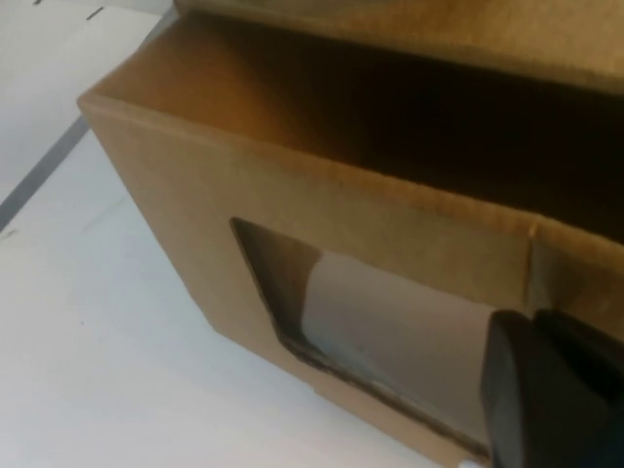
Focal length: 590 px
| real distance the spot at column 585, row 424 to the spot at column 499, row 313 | 4.8 centimeters |
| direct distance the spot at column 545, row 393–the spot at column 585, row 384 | 0.8 centimeters |
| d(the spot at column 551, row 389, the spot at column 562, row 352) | 1.7 centimeters |
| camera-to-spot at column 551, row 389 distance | 7.8 centimeters |
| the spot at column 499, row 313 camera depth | 11.4 centimeters |
